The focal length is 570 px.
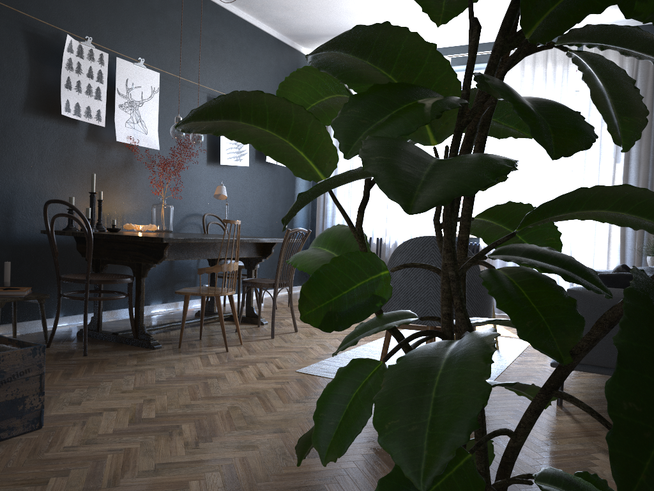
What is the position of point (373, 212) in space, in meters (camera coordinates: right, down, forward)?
(0.55, -0.50, 6.77)

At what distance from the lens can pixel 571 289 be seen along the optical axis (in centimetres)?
272

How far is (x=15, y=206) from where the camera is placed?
383 cm

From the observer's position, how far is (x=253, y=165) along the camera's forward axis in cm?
617

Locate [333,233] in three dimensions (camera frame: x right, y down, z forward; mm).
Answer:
(12, -37, 976)

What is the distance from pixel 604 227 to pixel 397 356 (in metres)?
3.05

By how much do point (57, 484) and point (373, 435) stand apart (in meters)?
1.15

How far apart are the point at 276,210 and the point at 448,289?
5.98m

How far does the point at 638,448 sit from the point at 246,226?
5.91m

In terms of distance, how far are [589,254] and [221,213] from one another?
3.70m

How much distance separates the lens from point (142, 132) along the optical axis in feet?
15.2

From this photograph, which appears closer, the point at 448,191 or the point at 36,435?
the point at 448,191

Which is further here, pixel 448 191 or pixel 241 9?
pixel 241 9

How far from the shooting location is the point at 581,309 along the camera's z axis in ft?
8.77

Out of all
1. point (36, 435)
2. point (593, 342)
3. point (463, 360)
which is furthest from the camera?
point (36, 435)

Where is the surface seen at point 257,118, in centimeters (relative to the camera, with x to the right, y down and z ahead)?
(-9, -18, 74)

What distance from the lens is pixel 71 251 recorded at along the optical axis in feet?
13.9

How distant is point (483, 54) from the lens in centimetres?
608

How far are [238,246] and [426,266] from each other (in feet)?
10.3

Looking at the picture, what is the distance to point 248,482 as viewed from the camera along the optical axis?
1812 mm

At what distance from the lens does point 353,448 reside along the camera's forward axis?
2.13m

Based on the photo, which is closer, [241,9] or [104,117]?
[104,117]

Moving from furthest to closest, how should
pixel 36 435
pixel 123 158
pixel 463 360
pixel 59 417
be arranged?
pixel 123 158, pixel 59 417, pixel 36 435, pixel 463 360
